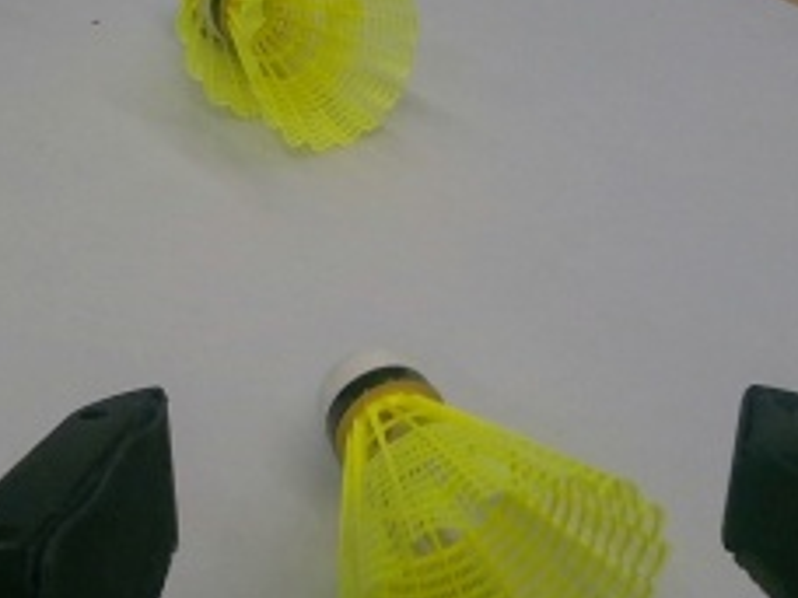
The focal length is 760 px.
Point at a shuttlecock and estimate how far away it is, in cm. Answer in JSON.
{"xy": [295, 26], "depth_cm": 26.4}
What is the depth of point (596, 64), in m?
0.32
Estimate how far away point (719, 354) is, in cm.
22.1
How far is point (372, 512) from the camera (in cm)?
15.4
